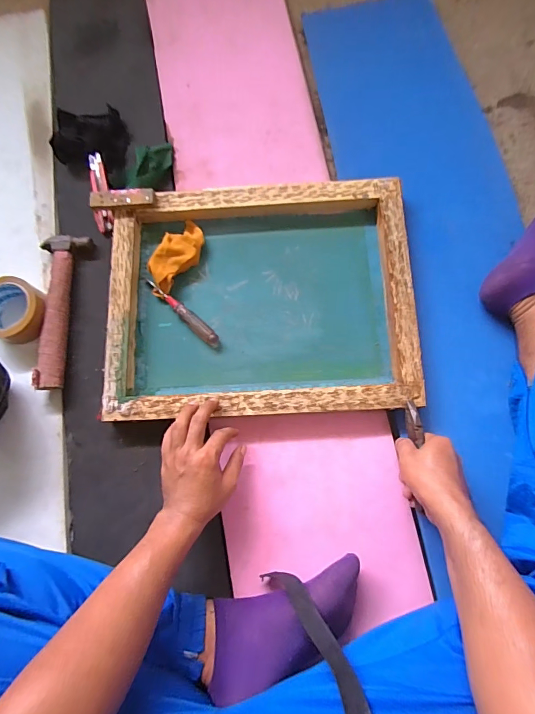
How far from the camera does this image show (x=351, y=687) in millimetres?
396

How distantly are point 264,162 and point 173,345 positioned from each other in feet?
1.18

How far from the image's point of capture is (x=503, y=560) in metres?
0.39

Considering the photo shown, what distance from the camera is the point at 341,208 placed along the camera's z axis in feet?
2.10

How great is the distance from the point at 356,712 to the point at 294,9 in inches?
41.66

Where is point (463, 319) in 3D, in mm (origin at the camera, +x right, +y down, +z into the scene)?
(305, -58, 613)

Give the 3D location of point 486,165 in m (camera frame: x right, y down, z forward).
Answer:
(0.359, -0.315, 0.645)

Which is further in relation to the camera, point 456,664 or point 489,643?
point 456,664

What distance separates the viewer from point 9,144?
0.69 meters

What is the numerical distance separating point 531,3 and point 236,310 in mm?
791

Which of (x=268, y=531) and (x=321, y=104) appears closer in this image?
(x=268, y=531)

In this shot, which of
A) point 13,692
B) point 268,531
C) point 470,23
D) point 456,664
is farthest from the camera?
point 470,23

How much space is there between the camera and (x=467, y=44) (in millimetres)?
719

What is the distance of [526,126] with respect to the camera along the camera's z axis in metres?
0.69

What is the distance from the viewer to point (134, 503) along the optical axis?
0.58m

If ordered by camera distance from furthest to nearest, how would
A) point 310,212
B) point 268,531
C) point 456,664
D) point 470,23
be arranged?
point 470,23 > point 310,212 > point 268,531 > point 456,664

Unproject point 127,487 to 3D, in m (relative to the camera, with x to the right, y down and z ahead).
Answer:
(-0.208, 0.194, 0.587)

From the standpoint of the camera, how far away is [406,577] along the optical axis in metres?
0.53

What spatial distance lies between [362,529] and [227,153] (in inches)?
25.59

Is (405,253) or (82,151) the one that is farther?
(82,151)

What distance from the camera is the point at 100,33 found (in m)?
0.71

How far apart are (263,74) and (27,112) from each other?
43.0 cm

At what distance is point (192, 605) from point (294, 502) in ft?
0.62
